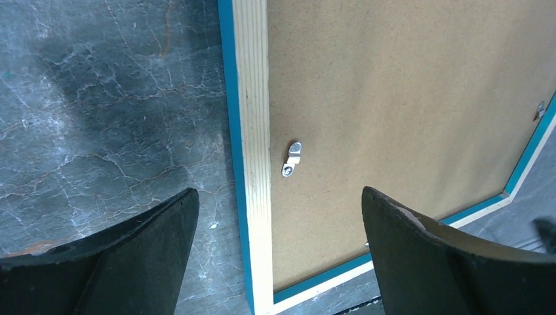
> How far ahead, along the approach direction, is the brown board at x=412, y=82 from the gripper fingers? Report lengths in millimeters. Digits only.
72
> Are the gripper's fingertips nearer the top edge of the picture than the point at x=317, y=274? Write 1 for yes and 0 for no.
1
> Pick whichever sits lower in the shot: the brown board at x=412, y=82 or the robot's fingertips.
the robot's fingertips
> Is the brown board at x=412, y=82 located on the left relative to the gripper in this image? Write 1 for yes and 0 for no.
0
